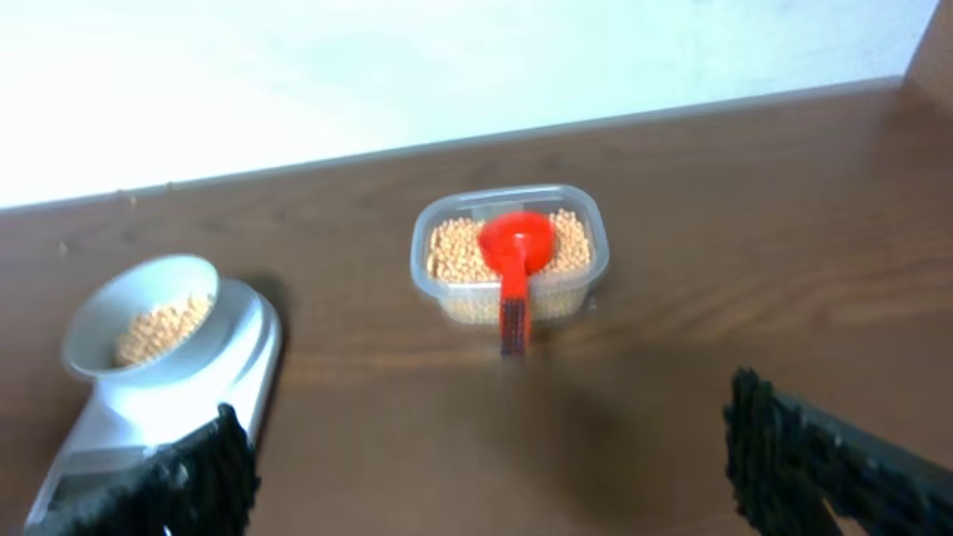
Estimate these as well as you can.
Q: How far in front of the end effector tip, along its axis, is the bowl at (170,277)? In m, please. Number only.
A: 0.310
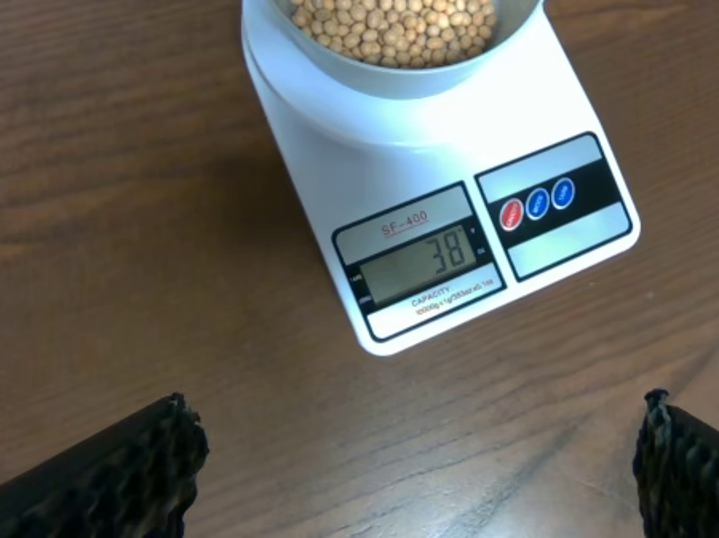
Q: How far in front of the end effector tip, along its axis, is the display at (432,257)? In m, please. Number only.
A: 0.145
